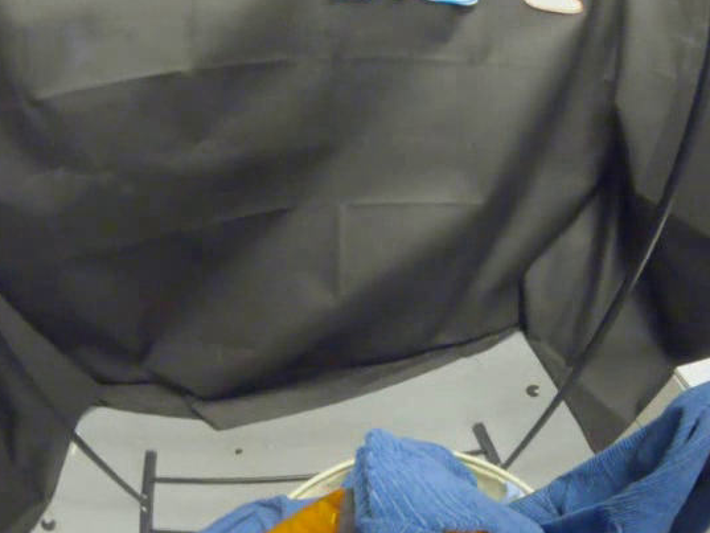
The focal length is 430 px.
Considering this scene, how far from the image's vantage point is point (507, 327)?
4.413 ft

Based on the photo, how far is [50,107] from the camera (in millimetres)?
586

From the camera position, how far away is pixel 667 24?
27.31 inches

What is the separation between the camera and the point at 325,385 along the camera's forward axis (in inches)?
43.77

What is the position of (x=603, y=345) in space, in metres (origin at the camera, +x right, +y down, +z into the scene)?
(0.788, 0.283, 1.152)

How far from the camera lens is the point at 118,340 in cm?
94.1

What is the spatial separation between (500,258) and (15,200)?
1.22 meters

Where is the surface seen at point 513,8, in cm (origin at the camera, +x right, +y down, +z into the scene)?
(37.5, -71.4, 78.8)

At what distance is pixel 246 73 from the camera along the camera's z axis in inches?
28.37

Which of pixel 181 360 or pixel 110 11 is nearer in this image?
pixel 110 11

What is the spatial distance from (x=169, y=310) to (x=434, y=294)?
68.4 cm

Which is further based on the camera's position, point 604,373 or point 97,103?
point 604,373

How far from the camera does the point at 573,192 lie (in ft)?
3.49

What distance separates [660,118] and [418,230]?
2.426ft

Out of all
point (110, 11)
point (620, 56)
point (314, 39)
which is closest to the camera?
point (110, 11)

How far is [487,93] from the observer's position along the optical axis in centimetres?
89.2

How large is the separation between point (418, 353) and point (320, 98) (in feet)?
2.79

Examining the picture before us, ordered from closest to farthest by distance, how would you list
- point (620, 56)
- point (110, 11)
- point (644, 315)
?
point (110, 11)
point (620, 56)
point (644, 315)

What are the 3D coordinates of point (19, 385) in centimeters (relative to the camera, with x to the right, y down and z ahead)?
(-80.7, 31.2, 73.0)

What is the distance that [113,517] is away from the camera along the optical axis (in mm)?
686

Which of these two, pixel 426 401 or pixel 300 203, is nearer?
pixel 300 203

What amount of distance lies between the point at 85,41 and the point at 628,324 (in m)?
1.60

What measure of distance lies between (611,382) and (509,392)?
13.46 inches
